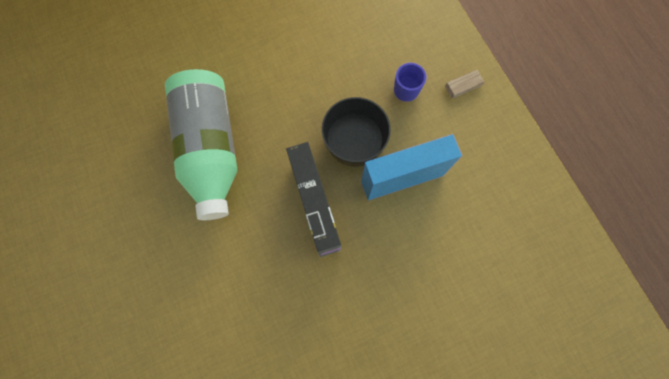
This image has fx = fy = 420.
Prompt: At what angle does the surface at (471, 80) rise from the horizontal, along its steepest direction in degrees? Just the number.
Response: 0

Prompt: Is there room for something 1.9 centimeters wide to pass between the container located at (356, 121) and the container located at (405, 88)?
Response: yes

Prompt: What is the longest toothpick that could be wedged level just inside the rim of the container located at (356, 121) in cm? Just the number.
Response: 6.8

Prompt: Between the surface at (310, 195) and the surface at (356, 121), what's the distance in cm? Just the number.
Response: 12.4

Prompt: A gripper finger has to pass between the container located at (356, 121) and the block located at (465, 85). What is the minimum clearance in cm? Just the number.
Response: 8.7

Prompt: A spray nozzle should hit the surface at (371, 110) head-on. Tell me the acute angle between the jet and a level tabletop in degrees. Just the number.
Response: 8

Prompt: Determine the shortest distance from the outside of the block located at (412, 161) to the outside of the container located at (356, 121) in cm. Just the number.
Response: 1.1

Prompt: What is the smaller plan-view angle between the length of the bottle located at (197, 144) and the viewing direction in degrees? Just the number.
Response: 11

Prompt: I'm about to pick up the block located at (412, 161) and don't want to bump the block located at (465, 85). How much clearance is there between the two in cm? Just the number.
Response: 7.3

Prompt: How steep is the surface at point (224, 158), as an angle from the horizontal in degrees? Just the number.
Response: 52

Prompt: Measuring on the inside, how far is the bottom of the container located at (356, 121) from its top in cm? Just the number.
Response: 3.0

